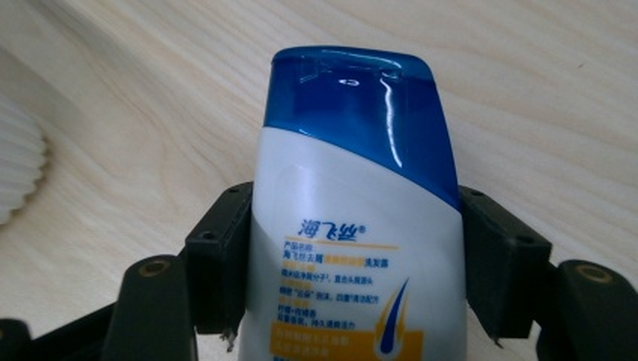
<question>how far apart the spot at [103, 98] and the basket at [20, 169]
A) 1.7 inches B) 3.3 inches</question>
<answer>A</answer>
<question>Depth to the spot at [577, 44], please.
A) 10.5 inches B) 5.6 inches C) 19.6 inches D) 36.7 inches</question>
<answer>B</answer>
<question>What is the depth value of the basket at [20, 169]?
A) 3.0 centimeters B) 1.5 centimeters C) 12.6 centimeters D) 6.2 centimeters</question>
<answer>C</answer>
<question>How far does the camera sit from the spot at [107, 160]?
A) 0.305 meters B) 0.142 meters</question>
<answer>B</answer>
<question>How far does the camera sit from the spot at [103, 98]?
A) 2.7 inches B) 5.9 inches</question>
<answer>B</answer>
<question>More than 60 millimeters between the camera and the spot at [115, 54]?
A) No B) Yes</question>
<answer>B</answer>
